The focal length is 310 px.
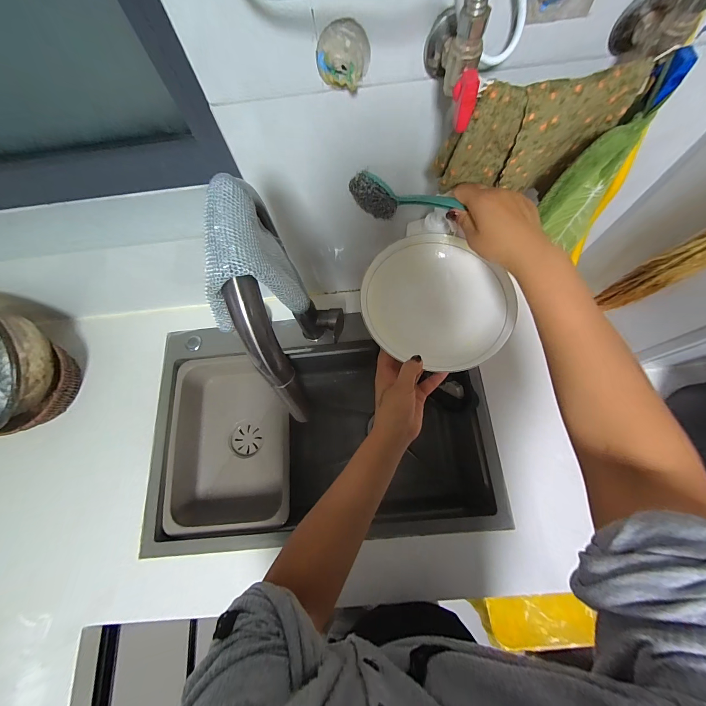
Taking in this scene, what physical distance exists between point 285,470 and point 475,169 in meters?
0.567

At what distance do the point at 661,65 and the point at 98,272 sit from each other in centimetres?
113.7

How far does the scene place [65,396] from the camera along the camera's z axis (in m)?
0.613

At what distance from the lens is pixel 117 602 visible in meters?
1.064

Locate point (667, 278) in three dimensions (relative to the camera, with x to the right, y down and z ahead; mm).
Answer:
(450, -106, 437)

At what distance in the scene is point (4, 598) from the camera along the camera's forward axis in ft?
2.674

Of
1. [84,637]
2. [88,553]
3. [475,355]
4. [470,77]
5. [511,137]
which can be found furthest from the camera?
[88,553]

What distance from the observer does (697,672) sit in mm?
154

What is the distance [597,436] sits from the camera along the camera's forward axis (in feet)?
0.845

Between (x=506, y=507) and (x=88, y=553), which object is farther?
(x=88, y=553)

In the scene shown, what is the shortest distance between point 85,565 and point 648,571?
144.7 cm

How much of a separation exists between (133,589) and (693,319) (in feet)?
5.619

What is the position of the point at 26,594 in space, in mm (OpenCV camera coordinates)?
(-919, 678, 860)

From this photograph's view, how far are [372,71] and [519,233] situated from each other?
221mm

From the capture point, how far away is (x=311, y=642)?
10.29 inches

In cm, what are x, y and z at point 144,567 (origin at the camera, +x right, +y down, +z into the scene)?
(-78.2, 80.4, 114.5)

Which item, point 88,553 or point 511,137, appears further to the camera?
point 88,553

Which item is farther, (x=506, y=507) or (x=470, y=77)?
(x=506, y=507)

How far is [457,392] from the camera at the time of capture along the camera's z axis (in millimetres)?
626

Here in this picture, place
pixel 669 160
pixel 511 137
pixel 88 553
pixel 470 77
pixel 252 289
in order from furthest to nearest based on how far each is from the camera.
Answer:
pixel 88 553, pixel 669 160, pixel 511 137, pixel 470 77, pixel 252 289

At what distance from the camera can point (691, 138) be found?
414 millimetres

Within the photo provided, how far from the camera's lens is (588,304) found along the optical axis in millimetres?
274

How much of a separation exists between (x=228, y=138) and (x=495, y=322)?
40.1 cm
